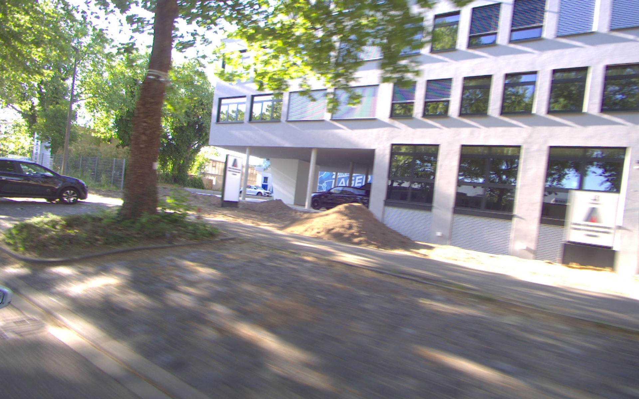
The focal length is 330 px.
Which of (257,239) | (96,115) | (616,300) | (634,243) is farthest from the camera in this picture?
(96,115)

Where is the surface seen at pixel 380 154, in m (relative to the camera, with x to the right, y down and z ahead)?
(3.31, -2.89, 18.29)

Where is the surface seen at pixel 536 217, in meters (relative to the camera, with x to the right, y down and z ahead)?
(9.50, 0.38, 14.44)

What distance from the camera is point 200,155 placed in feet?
203

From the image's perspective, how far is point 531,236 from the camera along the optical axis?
14511 millimetres

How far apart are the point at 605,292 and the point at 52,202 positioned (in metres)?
17.7

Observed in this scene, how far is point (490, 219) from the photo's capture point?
15.4 meters

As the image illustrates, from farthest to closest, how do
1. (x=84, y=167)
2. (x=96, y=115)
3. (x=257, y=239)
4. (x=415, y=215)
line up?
(x=96, y=115), (x=84, y=167), (x=415, y=215), (x=257, y=239)

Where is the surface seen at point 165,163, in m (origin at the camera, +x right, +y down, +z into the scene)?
(-25.78, -7.25, 54.61)

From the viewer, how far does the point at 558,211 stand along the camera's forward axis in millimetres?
14190

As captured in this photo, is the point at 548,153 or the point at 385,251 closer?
the point at 385,251

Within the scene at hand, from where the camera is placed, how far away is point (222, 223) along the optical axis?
1049 cm

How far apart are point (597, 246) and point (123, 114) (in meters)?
46.3

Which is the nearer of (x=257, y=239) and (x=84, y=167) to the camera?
(x=257, y=239)

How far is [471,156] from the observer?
16074mm

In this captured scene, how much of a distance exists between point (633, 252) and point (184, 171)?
183 ft

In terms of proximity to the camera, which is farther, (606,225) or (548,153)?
(548,153)

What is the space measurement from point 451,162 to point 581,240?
7.01 metres

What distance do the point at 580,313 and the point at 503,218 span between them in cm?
1131

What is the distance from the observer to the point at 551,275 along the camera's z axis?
8.24m

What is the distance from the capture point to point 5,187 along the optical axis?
10.8 metres

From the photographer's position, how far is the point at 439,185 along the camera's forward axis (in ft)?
54.5

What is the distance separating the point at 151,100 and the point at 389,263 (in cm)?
602
